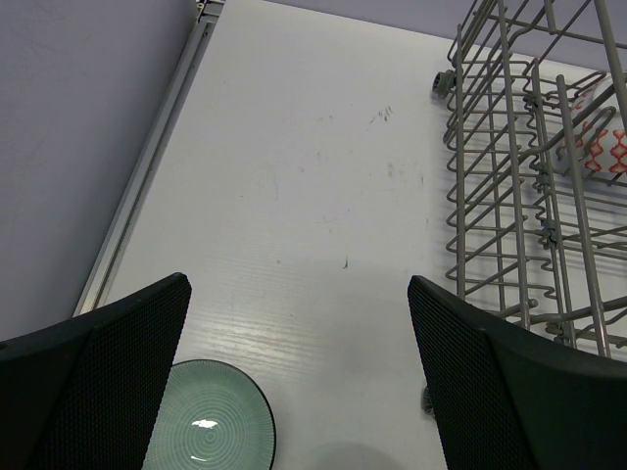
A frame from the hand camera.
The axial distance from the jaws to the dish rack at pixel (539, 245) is 19.0 centimeters.
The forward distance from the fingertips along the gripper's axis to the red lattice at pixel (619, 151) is 23.3 centimeters.
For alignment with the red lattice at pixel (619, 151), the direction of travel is right.
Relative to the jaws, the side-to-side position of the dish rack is 26.1 centimeters right.
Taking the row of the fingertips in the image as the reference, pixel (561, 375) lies below it.
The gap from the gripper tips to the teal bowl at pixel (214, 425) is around 22.5 centimeters.
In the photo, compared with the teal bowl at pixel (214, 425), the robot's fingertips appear higher.
